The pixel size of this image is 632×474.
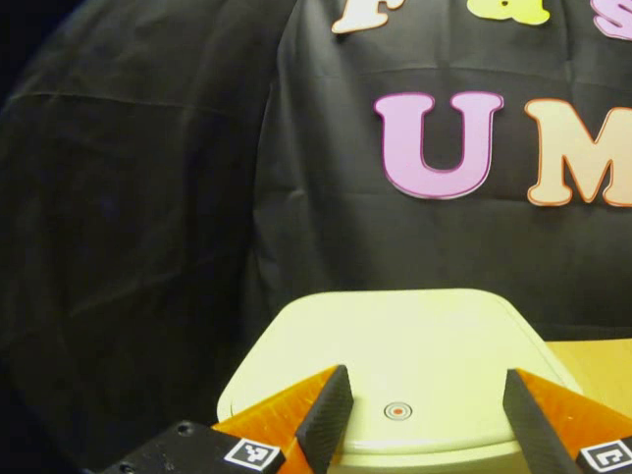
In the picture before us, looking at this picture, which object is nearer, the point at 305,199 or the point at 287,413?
the point at 287,413

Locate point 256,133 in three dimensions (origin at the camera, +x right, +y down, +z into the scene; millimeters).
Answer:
(-187, -319, 832)

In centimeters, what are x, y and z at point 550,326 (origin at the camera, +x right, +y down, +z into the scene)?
(56.7, 26.6, 58.4)

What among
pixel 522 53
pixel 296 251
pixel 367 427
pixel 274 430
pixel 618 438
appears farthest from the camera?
pixel 296 251

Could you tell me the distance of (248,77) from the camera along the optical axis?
732 millimetres

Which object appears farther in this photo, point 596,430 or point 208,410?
point 208,410

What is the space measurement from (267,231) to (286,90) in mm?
470

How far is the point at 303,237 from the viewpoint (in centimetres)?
90.3

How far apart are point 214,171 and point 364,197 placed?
0.386 meters

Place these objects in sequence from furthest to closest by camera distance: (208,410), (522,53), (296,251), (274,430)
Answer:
(296,251)
(208,410)
(522,53)
(274,430)

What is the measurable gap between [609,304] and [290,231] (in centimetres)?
91.1

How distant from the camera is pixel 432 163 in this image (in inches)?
26.34

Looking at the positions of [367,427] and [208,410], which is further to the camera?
[208,410]

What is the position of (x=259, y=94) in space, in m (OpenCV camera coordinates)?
(-0.195, -0.443, 0.797)

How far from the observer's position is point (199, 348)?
69.5 cm

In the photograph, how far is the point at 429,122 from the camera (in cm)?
65.5

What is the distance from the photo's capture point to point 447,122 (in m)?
0.633

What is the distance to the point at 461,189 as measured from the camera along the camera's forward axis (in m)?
0.644

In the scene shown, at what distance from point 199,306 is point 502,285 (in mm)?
739

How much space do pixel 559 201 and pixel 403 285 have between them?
45.6 cm

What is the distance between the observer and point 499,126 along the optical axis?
0.573m

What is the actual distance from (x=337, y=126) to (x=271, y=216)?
341mm

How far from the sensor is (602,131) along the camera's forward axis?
44.2cm
